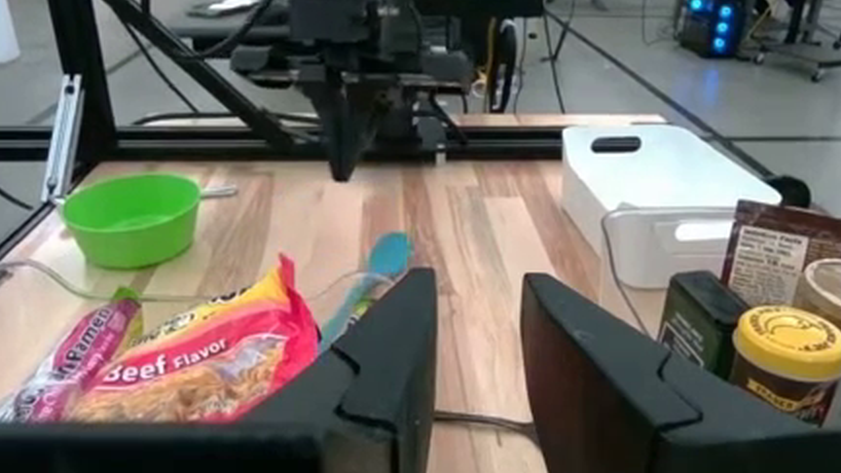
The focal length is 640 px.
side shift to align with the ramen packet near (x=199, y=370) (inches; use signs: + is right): -4.1
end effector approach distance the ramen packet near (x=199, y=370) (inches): 5.0
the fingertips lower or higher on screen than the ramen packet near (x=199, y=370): higher
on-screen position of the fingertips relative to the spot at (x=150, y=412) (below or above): above
